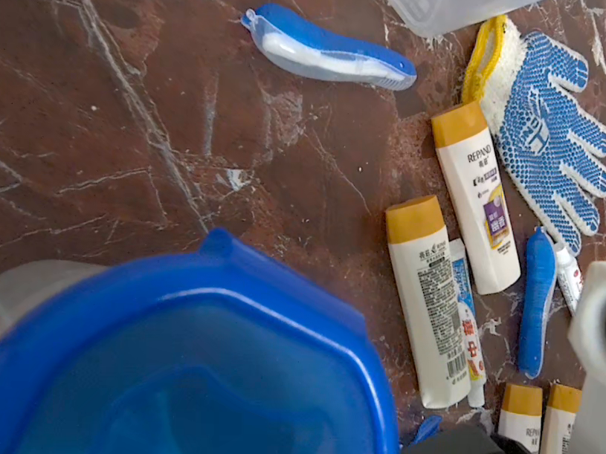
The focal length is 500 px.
How far back from the lens is the bottle at (x=418, y=244)?
A) 29 centimetres B) 17 centimetres C) 48 centimetres D) 10 centimetres
-> A
8 centimetres: is the bottle at (x=418, y=244) wider than that?
A) Yes B) No
-> B
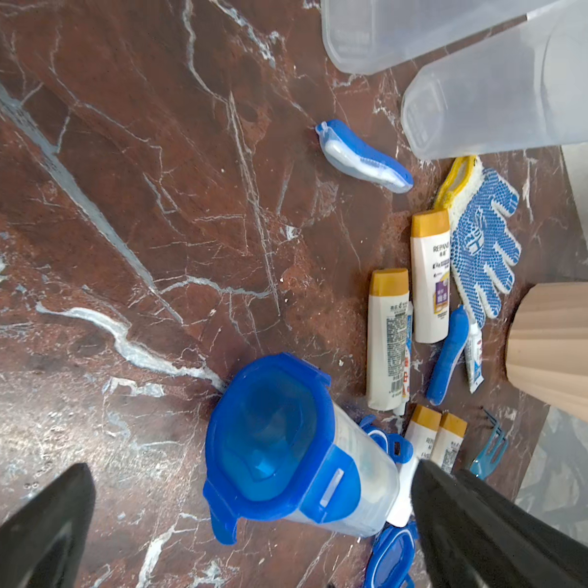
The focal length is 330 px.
How far back from the lens is the marble at (x=74, y=221)?
A) 17 centimetres B) 33 centimetres
-> A
